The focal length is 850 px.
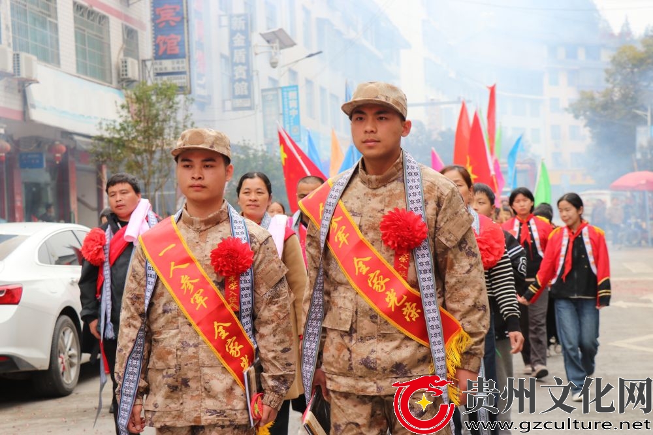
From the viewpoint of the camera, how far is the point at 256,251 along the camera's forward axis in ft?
11.2

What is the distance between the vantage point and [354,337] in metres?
3.26

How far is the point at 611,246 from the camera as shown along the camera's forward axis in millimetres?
33812

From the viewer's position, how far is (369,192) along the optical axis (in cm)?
342

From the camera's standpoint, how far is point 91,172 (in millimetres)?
21375

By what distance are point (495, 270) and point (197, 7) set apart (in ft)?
79.5

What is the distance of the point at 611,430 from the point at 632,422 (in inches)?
10.7

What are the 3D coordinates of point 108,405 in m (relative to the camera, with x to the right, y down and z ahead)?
(-1.82, 1.57, 7.09)

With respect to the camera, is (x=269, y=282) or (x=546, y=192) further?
(x=546, y=192)

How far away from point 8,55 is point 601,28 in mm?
36609

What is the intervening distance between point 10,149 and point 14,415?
11546 mm

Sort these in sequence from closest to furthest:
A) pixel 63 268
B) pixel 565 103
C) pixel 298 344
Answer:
1. pixel 298 344
2. pixel 63 268
3. pixel 565 103

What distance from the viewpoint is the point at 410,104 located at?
3934 cm

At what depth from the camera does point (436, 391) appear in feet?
10.4

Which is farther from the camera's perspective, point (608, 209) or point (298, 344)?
point (608, 209)

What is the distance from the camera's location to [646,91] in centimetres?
3459

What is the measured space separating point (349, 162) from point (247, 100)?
1629 centimetres

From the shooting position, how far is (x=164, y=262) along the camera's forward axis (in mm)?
3373

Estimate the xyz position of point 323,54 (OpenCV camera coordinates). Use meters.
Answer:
(-0.13, -7.23, 37.72)

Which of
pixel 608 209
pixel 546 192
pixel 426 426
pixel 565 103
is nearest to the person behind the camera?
pixel 426 426

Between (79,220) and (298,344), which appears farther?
(79,220)

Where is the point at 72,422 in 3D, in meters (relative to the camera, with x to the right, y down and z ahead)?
(-1.92, 1.55, 6.42)

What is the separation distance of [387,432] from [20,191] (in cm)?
1584
